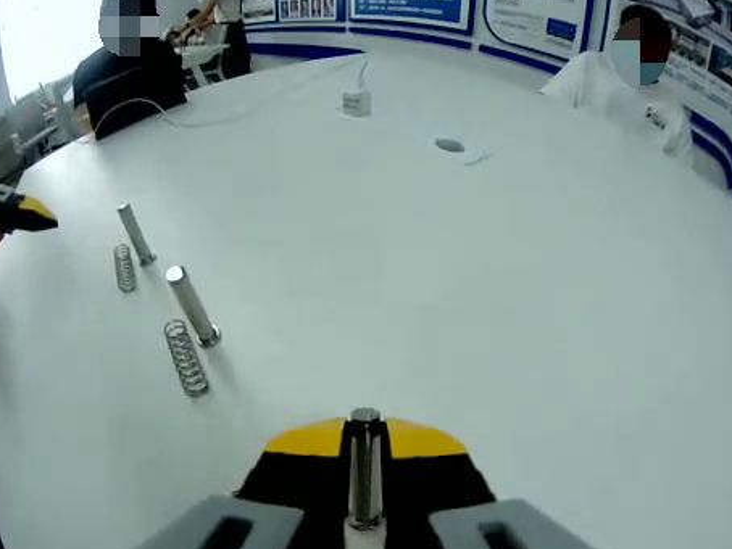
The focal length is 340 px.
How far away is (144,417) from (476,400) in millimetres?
191

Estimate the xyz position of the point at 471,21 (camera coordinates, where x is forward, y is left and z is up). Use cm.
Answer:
(166.3, -68.3, 161.9)

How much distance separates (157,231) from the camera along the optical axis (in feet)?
0.907

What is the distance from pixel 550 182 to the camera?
35.8cm

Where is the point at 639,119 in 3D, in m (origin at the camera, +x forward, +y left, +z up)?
(0.748, -0.888, 0.490)

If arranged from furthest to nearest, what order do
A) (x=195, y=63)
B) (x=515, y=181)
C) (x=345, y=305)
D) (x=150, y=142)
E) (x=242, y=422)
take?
1. (x=195, y=63)
2. (x=150, y=142)
3. (x=515, y=181)
4. (x=345, y=305)
5. (x=242, y=422)

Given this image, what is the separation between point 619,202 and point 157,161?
62.0 cm

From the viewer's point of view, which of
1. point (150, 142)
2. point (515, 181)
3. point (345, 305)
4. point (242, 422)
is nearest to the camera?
point (242, 422)

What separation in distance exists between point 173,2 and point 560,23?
430.6 centimetres

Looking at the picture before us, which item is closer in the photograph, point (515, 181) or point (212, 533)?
point (212, 533)

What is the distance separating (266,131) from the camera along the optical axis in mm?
443

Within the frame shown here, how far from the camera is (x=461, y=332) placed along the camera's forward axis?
207 mm

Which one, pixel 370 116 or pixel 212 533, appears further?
pixel 370 116

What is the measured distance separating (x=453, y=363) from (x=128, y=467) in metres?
0.200

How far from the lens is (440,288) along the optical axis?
233 mm

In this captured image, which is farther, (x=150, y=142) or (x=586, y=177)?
(x=150, y=142)

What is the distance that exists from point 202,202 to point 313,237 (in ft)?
0.447

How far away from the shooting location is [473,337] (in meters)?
0.204

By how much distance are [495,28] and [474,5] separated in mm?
211

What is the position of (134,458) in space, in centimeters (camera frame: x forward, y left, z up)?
(13.6, 12.7, -10.3)

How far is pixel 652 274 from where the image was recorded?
24.7 cm

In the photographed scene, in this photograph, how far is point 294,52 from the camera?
304.4 cm

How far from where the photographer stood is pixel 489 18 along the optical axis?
1.568 metres
